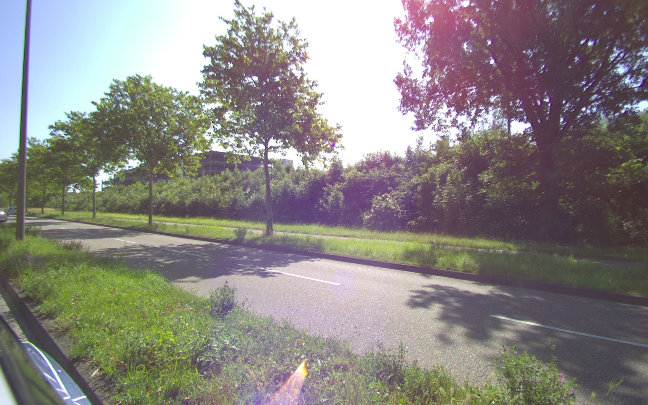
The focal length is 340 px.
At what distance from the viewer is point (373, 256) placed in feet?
35.2

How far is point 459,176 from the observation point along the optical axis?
74.0 feet

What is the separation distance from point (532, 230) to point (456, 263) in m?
12.0

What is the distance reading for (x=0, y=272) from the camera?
6.89 meters

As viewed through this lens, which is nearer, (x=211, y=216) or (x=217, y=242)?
(x=217, y=242)

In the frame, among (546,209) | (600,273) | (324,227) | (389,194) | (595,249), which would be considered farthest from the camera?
(389,194)

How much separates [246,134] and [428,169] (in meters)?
13.8

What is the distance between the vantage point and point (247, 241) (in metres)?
15.0

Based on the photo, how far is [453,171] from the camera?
2428 centimetres

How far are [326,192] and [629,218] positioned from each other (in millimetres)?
21288

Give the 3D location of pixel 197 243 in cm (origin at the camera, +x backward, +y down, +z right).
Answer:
(-1596, 195, -574)

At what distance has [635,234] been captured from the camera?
14.8 m

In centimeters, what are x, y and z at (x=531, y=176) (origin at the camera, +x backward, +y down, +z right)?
(-1729, -126, 1089)

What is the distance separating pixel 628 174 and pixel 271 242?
54.9ft

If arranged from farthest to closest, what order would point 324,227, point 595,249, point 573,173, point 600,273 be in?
point 324,227, point 573,173, point 595,249, point 600,273

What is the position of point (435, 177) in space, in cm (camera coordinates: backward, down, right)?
(-2539, -178, 876)

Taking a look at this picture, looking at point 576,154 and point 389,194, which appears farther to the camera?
point 389,194

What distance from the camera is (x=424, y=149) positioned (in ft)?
102

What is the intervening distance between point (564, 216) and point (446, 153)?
437 inches

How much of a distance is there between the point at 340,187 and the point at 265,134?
47.1 feet

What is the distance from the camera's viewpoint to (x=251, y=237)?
1631 centimetres

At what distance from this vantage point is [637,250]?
14.0 metres
